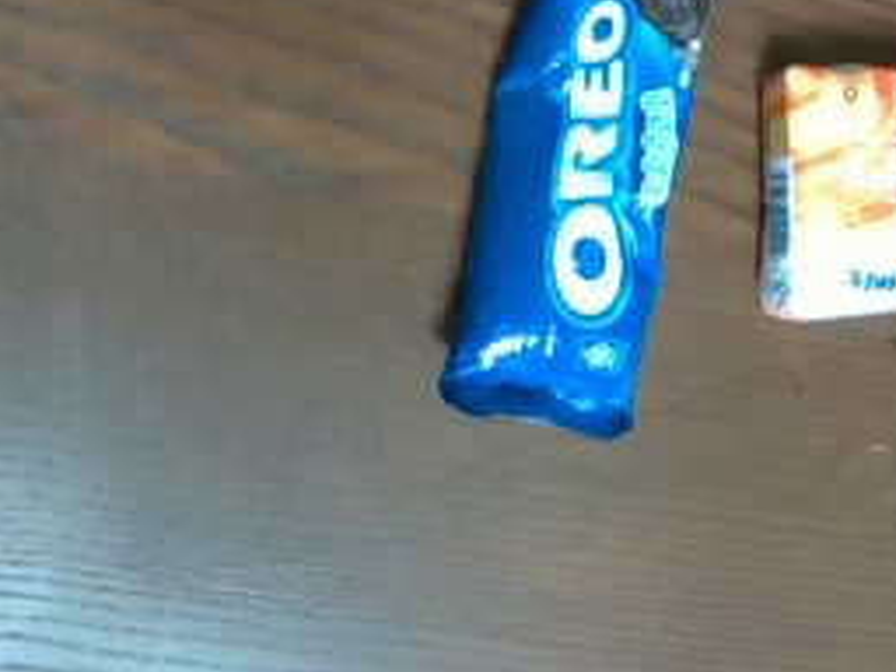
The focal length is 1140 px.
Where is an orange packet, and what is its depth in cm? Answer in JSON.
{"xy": [855, 120], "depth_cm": 33.1}
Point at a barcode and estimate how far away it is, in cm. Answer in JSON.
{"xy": [775, 166], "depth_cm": 33.8}
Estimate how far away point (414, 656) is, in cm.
33.9
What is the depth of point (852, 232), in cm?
33.4
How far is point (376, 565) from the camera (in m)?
0.333
